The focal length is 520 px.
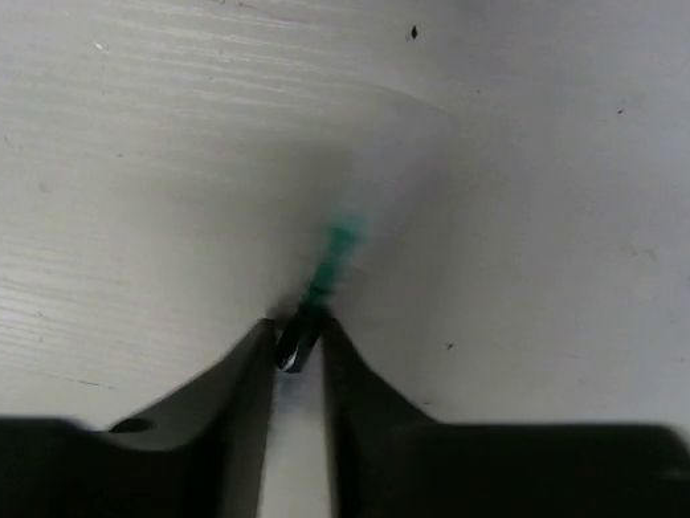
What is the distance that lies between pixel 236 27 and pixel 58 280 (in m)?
0.093

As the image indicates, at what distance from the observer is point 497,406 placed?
163 mm

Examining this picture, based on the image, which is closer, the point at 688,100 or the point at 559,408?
the point at 688,100

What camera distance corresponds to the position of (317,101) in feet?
0.349

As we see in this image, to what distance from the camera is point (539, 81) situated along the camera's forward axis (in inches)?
3.97

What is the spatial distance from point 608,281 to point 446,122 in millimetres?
59

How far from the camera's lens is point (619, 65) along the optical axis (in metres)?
0.098

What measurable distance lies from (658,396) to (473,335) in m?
0.060

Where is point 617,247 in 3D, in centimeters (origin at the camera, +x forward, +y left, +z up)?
(12.2, -6.3, 0.3)

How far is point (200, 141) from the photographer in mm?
114

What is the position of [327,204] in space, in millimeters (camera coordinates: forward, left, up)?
(122, 4, 13)

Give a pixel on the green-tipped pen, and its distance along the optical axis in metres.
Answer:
[323,278], 0.135 metres

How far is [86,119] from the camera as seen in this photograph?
0.113 metres

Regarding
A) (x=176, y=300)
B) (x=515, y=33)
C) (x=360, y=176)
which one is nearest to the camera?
(x=515, y=33)

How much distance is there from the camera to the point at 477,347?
0.147 meters

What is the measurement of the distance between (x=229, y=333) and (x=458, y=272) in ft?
0.227

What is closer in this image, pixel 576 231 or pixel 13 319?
pixel 576 231

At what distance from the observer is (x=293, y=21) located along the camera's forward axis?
9.8 cm
